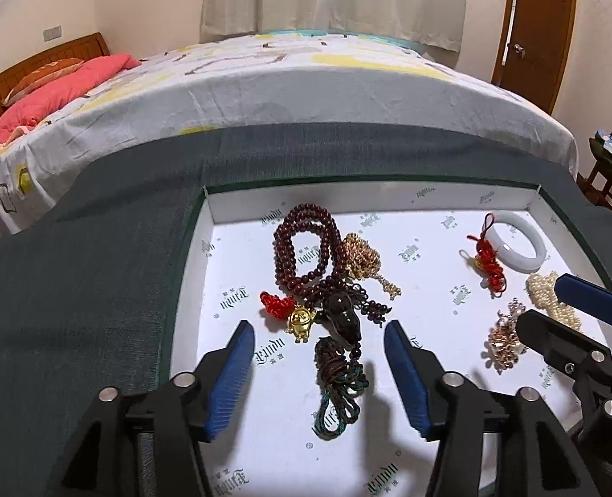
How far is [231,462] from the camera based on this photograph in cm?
9.9

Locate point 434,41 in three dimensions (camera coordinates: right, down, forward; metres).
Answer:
(0.813, -1.376, 1.268)

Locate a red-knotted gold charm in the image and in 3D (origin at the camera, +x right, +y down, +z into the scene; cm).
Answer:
(295, 315), at (-0.6, 3.8, 15.2)

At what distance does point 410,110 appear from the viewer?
15.33 inches

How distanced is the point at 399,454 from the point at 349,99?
442 millimetres

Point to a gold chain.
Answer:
(362, 257)

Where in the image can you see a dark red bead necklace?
[303,256]

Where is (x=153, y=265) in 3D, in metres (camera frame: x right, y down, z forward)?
(-0.117, 0.012, 0.186)

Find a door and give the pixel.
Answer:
(533,29)

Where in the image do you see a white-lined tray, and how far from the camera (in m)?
[239, 460], 0.100 m

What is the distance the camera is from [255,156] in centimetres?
31.2

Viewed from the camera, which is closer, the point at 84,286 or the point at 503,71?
the point at 84,286

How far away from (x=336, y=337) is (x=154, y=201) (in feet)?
0.732

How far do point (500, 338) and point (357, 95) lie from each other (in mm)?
393

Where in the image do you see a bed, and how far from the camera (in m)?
(275,82), 0.376 m

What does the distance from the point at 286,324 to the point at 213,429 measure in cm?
9.3

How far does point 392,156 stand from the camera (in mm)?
315

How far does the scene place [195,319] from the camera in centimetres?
14.8

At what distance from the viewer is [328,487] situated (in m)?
0.091

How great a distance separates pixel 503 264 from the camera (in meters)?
0.181

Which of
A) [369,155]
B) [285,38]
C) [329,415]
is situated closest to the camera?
[329,415]

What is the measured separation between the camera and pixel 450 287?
0.552ft

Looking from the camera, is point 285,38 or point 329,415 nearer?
point 329,415
